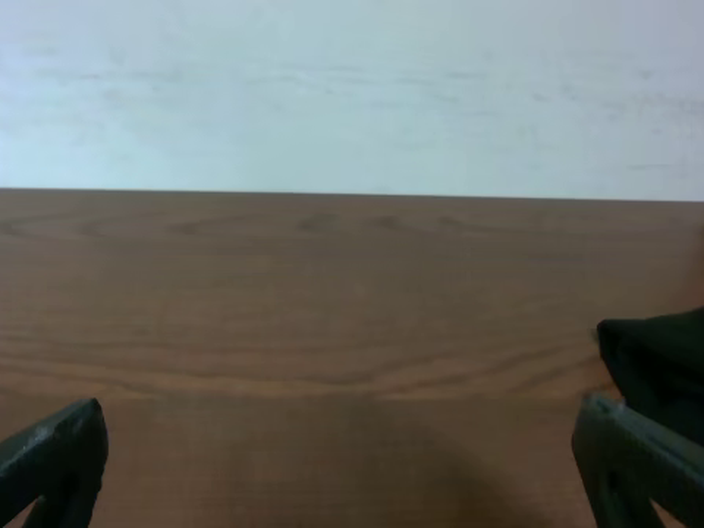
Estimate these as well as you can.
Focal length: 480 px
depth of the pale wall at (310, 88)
About 54.7 cm
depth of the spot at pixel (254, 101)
About 55.0 cm
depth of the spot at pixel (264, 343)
About 36.1 cm
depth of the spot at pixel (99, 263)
About 44.5 cm
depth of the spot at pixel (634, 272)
About 48.6 cm
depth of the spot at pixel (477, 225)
About 55.7 cm
